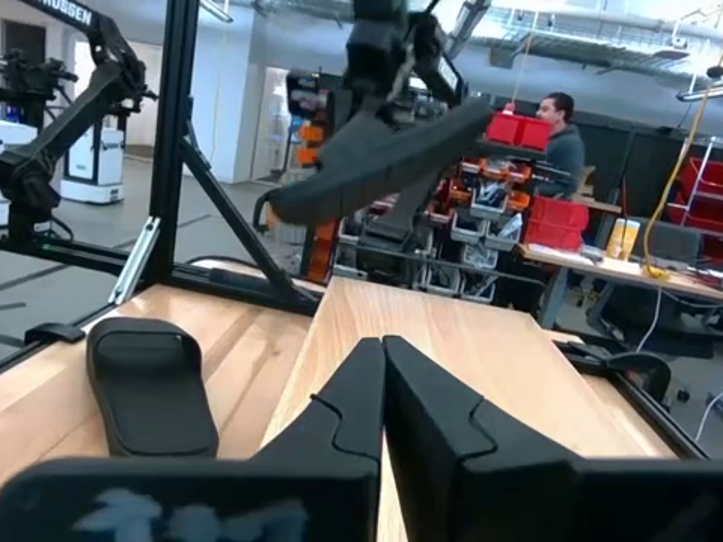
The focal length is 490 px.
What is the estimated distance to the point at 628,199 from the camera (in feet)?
12.407

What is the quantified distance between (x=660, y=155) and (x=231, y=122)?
3653mm

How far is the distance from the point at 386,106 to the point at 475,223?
1.629m

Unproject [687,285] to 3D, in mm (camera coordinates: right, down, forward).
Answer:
(1290, 56, 1983)

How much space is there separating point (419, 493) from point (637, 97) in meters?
4.867

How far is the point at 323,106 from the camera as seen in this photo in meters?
0.576

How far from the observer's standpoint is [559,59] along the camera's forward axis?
4165mm

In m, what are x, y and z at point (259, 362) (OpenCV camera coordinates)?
(-0.121, 0.108, 0.566)

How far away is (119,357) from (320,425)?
460 mm

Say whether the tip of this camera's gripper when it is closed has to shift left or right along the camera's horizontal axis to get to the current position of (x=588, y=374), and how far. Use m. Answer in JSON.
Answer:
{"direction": "right", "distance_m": 0.318}

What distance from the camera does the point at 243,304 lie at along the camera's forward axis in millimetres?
723

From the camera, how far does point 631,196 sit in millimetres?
3774

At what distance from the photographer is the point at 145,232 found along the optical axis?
70.1 cm

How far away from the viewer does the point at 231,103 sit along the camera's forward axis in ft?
15.007

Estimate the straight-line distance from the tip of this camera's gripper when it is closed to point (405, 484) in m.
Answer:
0.033

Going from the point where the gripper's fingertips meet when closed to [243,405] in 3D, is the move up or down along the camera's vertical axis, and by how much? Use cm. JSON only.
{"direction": "down", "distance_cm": 11.5}

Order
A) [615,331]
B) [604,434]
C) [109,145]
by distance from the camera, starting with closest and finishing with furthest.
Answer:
[604,434] < [615,331] < [109,145]

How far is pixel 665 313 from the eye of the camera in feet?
7.578

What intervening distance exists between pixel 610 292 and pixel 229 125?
3.640m

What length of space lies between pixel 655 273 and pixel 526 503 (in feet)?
7.845

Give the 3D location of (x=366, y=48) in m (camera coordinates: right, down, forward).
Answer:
(0.005, -0.238, 0.517)

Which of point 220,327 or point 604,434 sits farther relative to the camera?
point 220,327

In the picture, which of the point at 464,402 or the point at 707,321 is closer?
the point at 464,402

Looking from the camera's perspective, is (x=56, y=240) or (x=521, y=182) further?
(x=521, y=182)

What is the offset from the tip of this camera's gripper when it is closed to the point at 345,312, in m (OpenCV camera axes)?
(-0.017, 0.014, 0.278)

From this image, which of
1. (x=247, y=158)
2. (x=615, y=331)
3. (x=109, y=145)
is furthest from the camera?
(x=247, y=158)

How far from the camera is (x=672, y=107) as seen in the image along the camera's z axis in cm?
407.8
